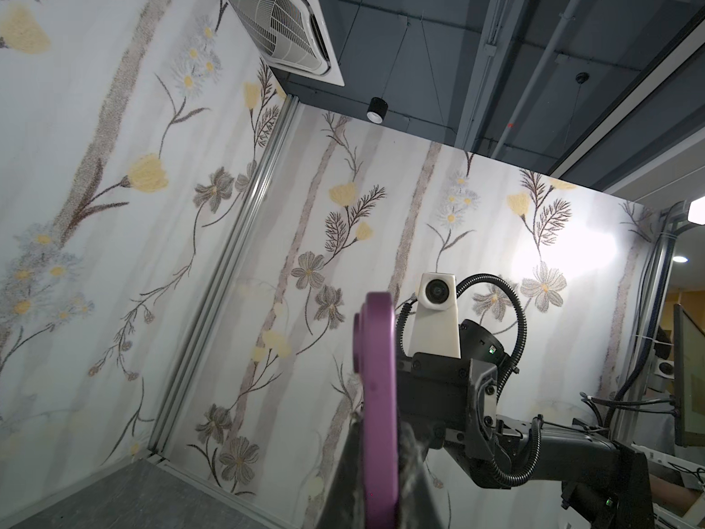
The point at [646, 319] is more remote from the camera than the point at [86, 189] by 103mm.
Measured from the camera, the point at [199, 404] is 843mm away.
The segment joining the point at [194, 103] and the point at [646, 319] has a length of 1081mm.
